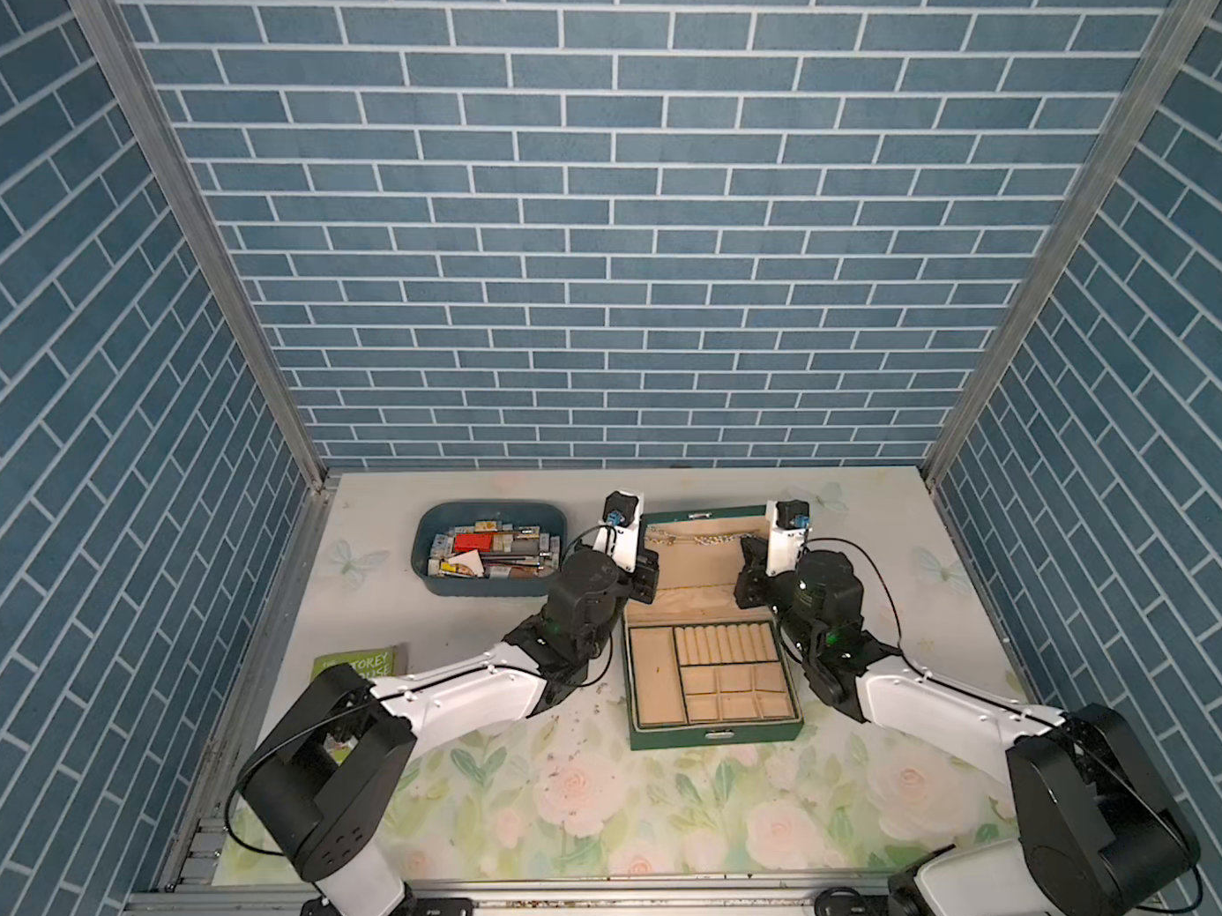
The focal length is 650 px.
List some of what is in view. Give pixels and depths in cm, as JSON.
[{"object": "red box in tray", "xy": [463, 541], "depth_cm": 111.0}, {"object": "blue plastic tray", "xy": [483, 547], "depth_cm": 109.2}]
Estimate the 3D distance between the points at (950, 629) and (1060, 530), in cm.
21.3
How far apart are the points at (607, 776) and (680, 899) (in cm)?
16.9
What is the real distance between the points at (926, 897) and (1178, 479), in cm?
55.3
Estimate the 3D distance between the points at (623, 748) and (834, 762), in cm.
28.9
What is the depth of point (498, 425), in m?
1.188
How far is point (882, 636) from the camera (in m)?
1.027
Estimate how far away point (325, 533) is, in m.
1.142
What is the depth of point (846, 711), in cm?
66.7
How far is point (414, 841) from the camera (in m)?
0.821
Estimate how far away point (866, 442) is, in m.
1.228
